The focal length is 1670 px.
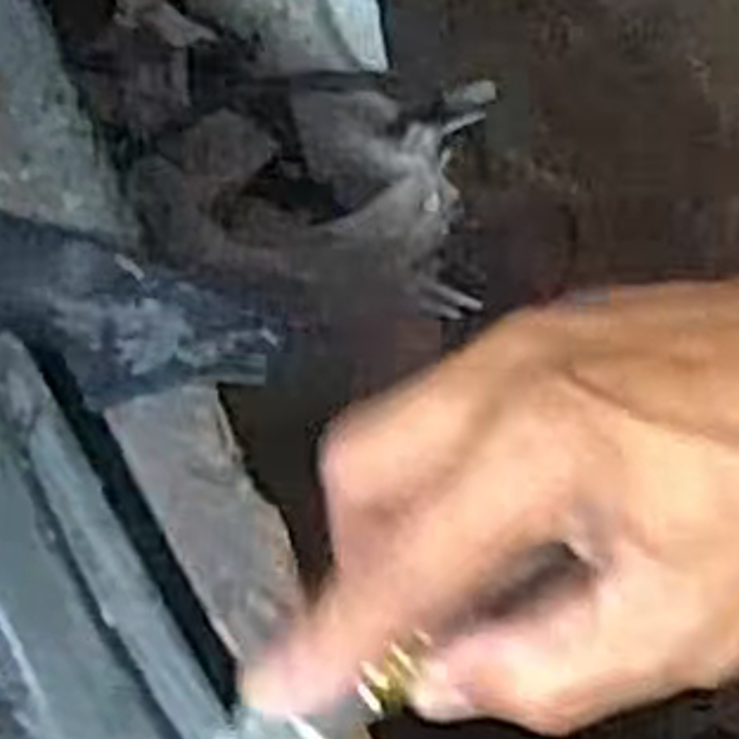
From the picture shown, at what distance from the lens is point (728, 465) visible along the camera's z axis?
32.6cm

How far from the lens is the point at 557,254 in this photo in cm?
147.8

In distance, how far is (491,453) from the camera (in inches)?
13.06

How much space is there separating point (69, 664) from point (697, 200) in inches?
46.75

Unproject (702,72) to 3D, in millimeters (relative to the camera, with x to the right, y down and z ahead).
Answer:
(290, -262, 1490)

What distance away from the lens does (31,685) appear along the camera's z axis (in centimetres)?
37.3

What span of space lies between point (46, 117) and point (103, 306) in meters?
0.069

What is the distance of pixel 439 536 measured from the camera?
0.337m

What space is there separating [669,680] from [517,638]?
30 millimetres

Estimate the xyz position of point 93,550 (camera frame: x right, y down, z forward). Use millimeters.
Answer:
(-63, 42, 386)

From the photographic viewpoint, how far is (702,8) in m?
1.509

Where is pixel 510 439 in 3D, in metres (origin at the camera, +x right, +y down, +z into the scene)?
(0.027, 0.013, 0.330)

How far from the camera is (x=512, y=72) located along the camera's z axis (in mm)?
1497

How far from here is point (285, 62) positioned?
0.741 m

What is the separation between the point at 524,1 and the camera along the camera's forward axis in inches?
59.20
